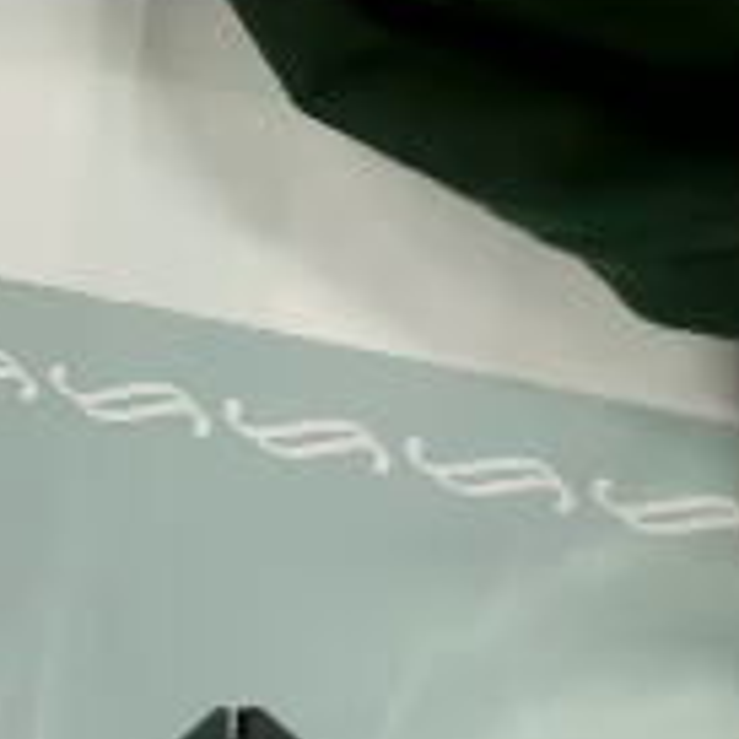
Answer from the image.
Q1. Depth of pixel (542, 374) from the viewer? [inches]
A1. 9.7

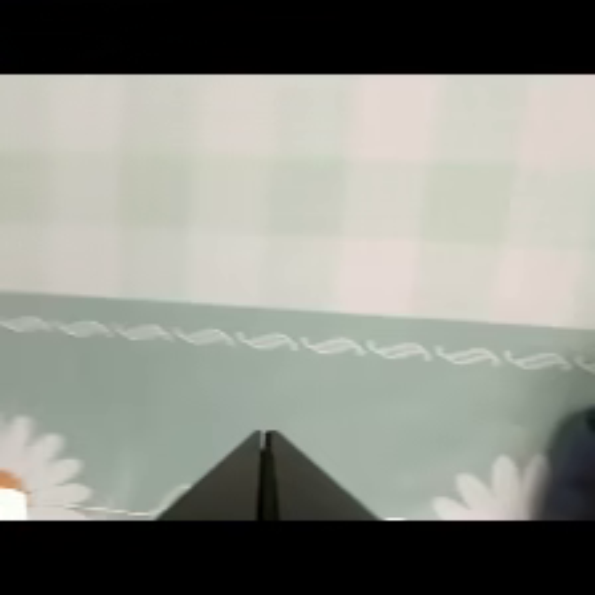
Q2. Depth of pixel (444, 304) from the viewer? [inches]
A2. 13.0

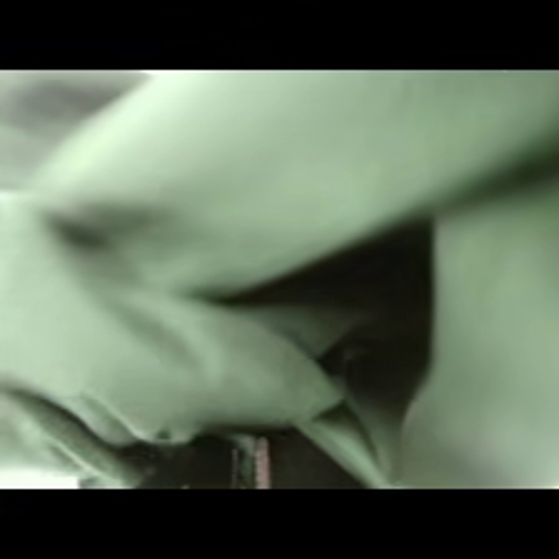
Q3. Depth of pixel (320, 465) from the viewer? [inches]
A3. 5.6

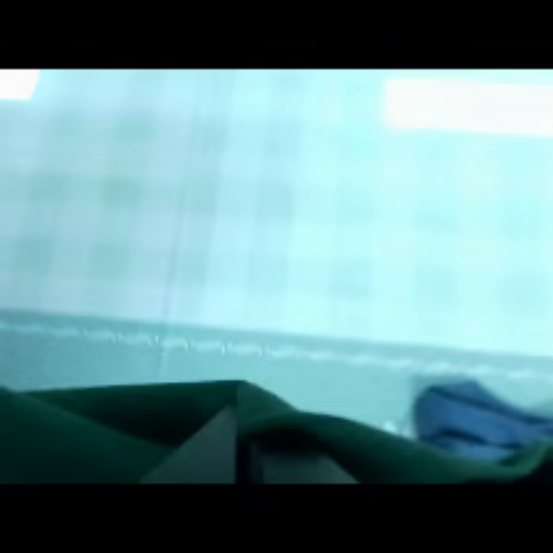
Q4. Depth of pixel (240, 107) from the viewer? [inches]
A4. 23.8

